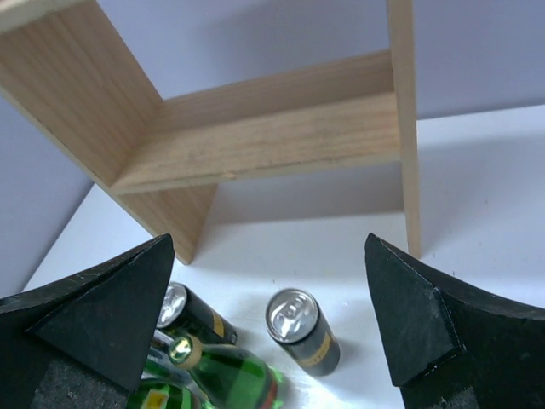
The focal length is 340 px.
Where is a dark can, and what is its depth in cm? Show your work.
Position in the image: (298, 325)
Edge pixels: (286, 350), (322, 314)
Apparent size = sqrt((322 - 286)**2 + (350 - 314)**2) = 51 px
Real size ~ 4.9 cm
Depth = focal length * real size / apparent size = 340 * 4.9 / 51 = 32.7 cm
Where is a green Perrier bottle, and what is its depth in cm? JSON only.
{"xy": [235, 379], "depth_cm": 33.4}
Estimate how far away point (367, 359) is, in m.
0.411
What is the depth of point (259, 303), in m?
0.508
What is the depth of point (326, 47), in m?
0.575
